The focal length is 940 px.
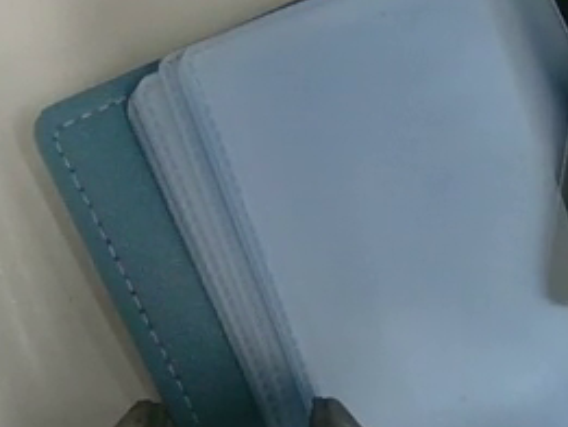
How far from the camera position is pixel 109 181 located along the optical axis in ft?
0.48

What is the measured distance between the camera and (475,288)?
0.505ft

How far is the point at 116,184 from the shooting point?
0.15 m

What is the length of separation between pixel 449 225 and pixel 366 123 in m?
0.02

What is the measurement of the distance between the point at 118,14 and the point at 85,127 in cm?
2.0

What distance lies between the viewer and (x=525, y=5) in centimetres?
15.9

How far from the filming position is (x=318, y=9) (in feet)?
0.50

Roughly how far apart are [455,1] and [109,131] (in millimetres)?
59

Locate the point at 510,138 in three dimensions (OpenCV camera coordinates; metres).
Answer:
(0.037, -0.012, 0.156)

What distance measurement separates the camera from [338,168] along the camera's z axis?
0.15 metres

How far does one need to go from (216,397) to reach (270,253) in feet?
0.08

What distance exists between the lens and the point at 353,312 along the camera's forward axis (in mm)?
149

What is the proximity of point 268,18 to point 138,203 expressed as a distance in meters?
0.04

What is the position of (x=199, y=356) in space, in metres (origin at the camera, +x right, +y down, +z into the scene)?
(-0.014, 0.023, 0.148)

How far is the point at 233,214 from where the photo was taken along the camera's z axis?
14.6 centimetres

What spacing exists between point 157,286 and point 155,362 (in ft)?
0.04

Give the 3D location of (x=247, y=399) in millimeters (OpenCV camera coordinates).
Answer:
(-6, 30, 149)

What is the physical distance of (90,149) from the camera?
147 mm
